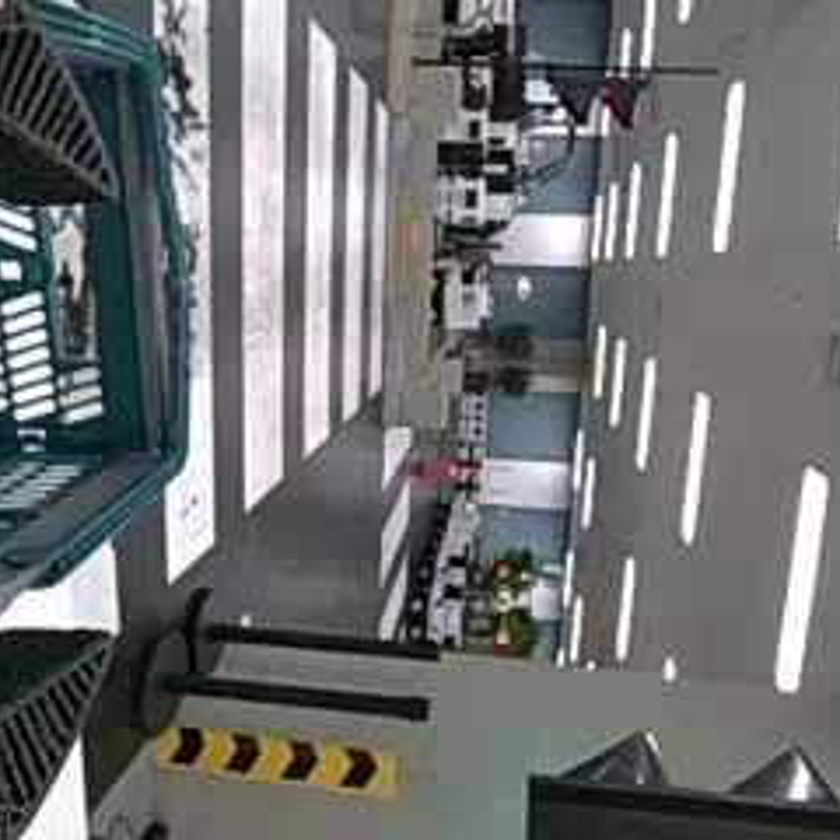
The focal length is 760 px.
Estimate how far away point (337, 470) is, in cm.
496.8
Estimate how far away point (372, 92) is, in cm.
526.1
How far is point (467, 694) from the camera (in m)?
2.81
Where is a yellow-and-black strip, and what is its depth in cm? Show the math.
Location: (253, 757)
Opposite edges: (155, 742), (394, 777)
Size in the image = √((394 − 155)² + (777 − 742)²) = 242 px
True size ≈ 78.8 cm
Depth = focal length × true size ÷ size in the image = 760 × 78.8 ÷ 242 = 247.5 cm
